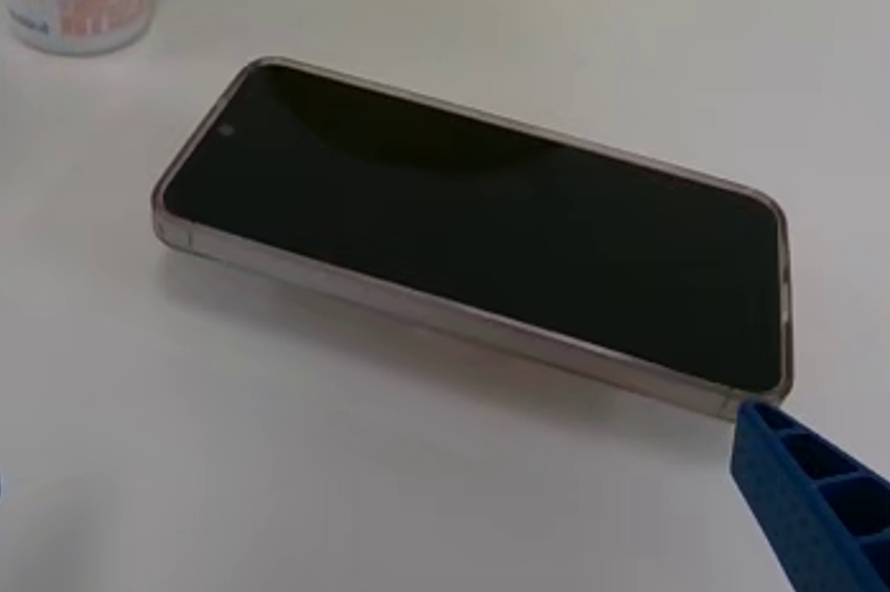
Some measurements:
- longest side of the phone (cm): 16
